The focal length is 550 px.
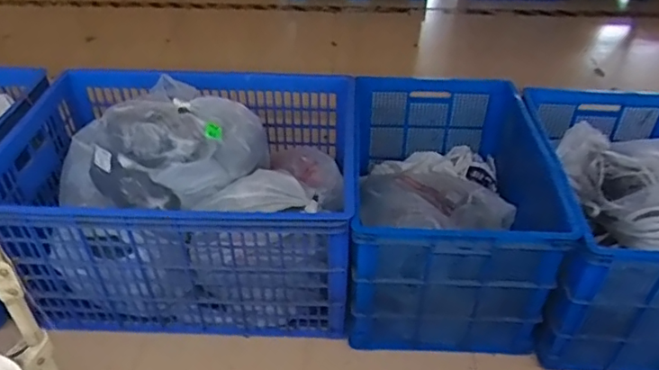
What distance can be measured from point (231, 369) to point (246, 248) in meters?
0.50

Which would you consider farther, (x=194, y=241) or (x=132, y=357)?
(x=132, y=357)

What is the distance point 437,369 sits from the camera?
1.65 metres

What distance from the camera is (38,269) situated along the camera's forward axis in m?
1.49

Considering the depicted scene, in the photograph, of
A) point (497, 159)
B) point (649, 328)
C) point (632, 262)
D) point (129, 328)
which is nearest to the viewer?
point (632, 262)

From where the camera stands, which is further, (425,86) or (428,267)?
(425,86)

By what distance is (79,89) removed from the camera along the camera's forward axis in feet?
6.11

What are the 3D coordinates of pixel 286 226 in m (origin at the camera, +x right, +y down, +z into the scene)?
(-0.106, 0.103, 1.352)

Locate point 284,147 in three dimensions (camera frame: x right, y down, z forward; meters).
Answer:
(-0.163, -0.139, 1.999)

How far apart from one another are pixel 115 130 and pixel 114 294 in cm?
47.0

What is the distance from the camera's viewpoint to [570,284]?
1.46m

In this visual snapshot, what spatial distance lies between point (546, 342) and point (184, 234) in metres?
1.08

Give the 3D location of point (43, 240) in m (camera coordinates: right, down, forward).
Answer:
(-0.739, 0.144, 1.416)

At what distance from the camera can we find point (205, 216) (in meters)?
1.34

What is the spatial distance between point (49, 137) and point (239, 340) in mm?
893

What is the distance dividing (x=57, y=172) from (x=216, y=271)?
0.73 m

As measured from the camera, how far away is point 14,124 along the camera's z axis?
1.67 meters

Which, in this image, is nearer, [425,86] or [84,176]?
[84,176]

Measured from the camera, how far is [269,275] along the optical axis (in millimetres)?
1510

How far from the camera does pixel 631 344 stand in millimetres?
1544

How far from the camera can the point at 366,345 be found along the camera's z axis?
1655mm

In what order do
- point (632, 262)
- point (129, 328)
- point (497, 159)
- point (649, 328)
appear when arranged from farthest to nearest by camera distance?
point (497, 159) → point (129, 328) → point (649, 328) → point (632, 262)

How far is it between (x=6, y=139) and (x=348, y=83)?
1062 millimetres
